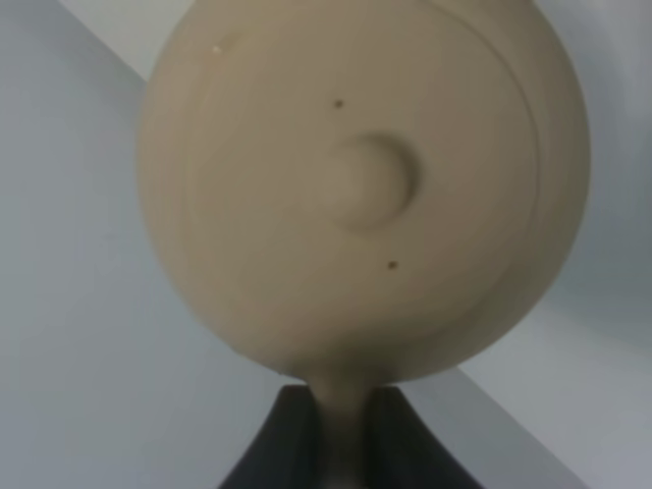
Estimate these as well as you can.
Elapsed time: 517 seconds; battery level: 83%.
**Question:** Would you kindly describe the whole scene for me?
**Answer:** A large, smooth, beige rounded object fills much of the upper part of the view, with a raised bump in the middle and two small dark spots. Its narrow lower part sits between two dark gripper fingers at the bottom edge. Behind it are plain, pale grey and whitish surfaces meeting along a diagonal line.

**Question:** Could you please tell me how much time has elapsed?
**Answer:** The elapsed time is 517 seconds.

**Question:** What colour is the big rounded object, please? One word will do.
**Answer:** Beige

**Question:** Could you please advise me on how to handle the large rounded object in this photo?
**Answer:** Grip it gently but securely by the narrow part at the bottom, and keep it steady so that it doesn't slip or knock against anything.

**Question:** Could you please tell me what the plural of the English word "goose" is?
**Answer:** The plural of "goose" is "geese".

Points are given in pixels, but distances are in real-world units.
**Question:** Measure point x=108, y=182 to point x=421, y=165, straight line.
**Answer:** Straight line: 0.289 m.

